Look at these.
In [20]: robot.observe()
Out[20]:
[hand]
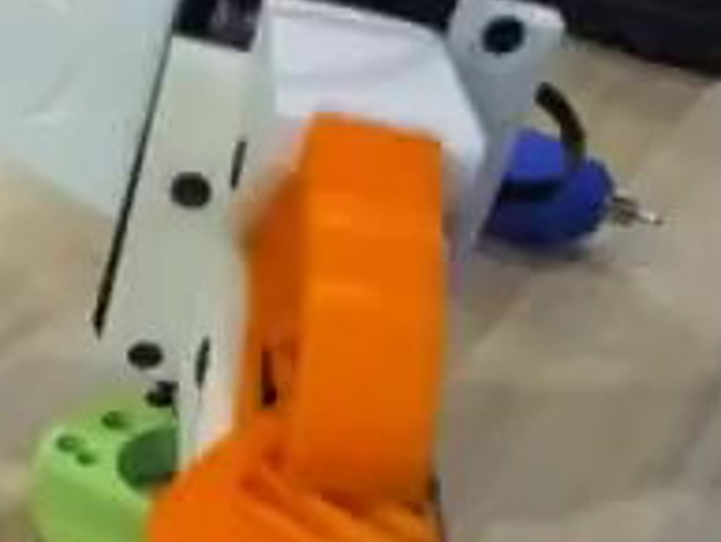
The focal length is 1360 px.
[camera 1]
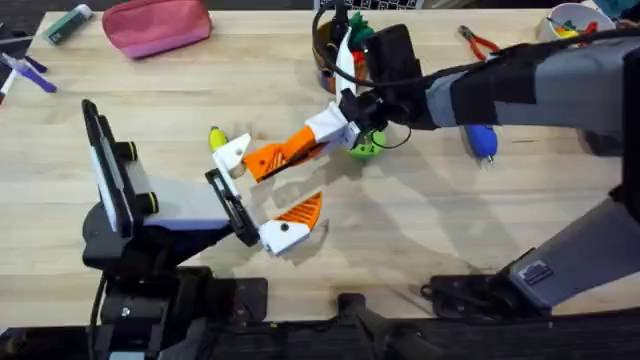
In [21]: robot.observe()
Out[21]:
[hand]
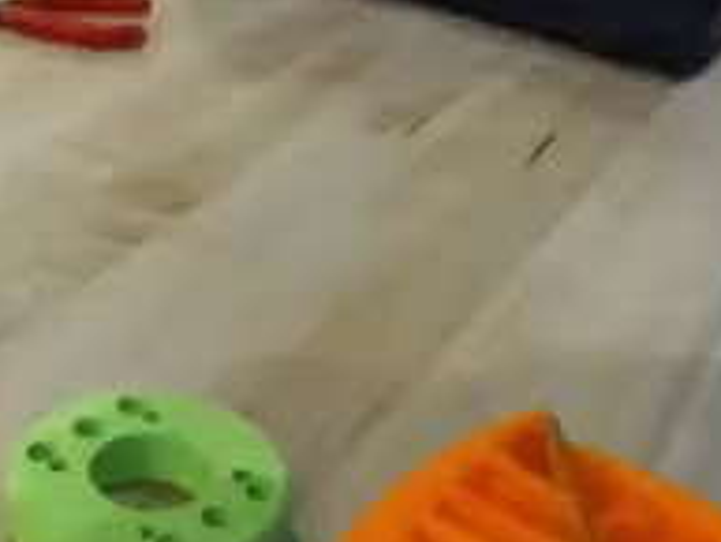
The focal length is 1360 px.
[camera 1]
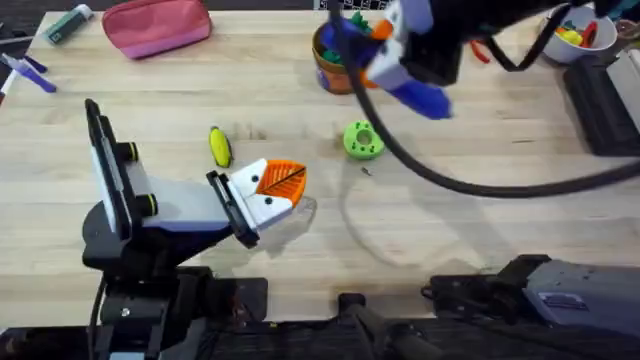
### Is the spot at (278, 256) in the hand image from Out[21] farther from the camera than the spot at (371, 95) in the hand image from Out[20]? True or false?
True.

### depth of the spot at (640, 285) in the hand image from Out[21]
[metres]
0.59 m.

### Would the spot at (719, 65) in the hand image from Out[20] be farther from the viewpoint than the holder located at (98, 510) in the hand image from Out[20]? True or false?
True.

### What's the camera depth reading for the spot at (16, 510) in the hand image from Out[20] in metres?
0.41 m.

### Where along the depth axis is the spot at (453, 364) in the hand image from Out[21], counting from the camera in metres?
0.52 m.

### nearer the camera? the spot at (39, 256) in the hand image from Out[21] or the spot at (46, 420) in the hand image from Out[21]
The spot at (46, 420) in the hand image from Out[21].

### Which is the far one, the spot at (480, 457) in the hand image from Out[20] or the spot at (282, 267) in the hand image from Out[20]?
The spot at (480, 457) in the hand image from Out[20].

